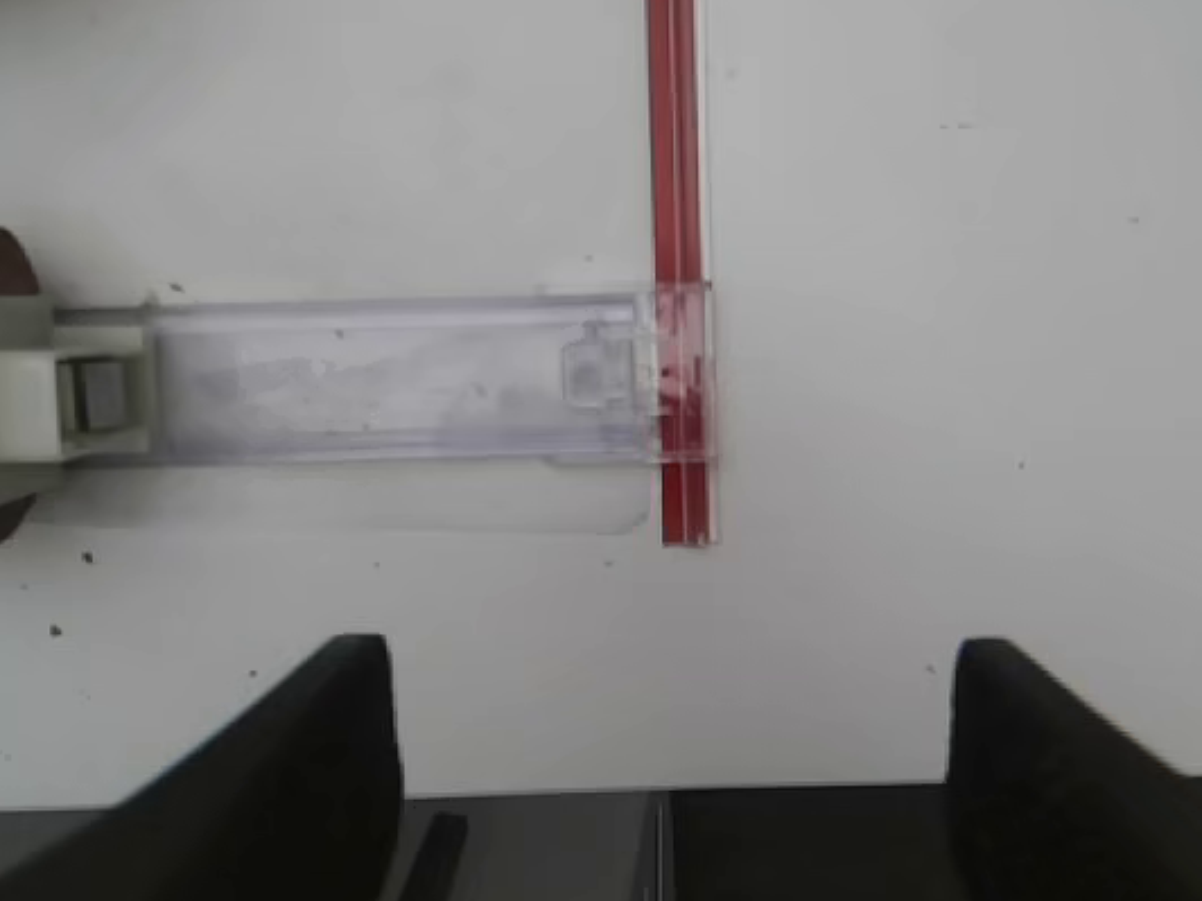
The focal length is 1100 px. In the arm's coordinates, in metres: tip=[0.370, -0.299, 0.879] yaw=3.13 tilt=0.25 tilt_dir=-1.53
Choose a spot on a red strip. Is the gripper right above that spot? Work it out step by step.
Red strip: at (676, 430)
Spot straight below the gripper: (676, 497)
Gap right in the picture: about 0.000 m
Gap up in the picture: about 0.015 m
Picture right, in the arm's axes = (cos(yaw), sin(yaw)) = (cos(3.13), sin(3.13)) = (-1.000, 0.012)
Picture up, in the arm's axes = (-sin(yaw), cos(yaw)) = (-0.012, -1.000)
Move = gap right * picture right + gap up * picture up = 0.000 * (-1.000, 0.012) + 0.015 * (-0.012, -1.000) = (0.000, -0.015) m
Target = tip + move = (0.370, -0.299) + (0.000, -0.015) = (0.370, -0.314) m
Distance to move = sqrt(0.000^2 + (-0.015)^2) = 0.015 m
Lined up (within 0.02 m)? 0.015 < 0.02, so yes
